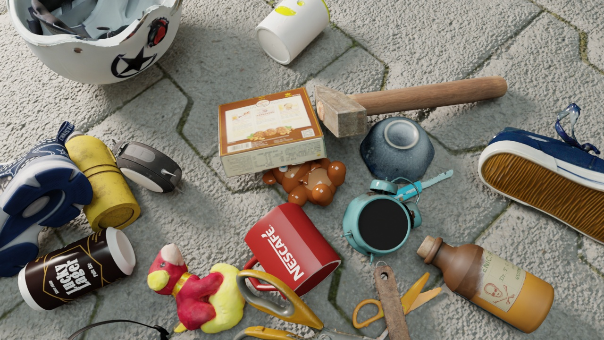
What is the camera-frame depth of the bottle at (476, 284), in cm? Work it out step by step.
Edge pixels: (422, 243), (547, 314)
Physical span across the view ≈ 18.1 cm
Span in pixels = √((547 - 422)² + (314 - 243)²) = 144 px
Focal length ≈ 430 px
Depth = focal length · physical span / span in pixels = 430 · 18.1 / 144 = 54.0 cm
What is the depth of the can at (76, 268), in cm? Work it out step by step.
Edge pixels: (21, 294), (131, 245)
Physical span across the view ≈ 16.2 cm
Span in pixels = √((131 - 21)² + (294 - 245)²) = 120 px
Depth = focal length · physical span / span in pixels = 430 · 16.2 / 120 = 58.0 cm
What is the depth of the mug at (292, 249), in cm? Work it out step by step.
Edge pixels: (259, 219), (315, 287)
Physical span across the view ≈ 11.5 cm
Span in pixels = √((315 - 259)² + (287 - 219)²) = 88 px
Depth = focal length · physical span / span in pixels = 430 · 11.5 / 88 = 56.2 cm
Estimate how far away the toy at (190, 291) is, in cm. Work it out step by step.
Edge pixels: (149, 286), (238, 287)
Physical span across the view ≈ 11.7 cm
Span in pixels = √((238 - 149)² + (287 - 286)²) = 89 px
Depth = focal length · physical span / span in pixels = 430 · 11.7 / 89 = 56.5 cm
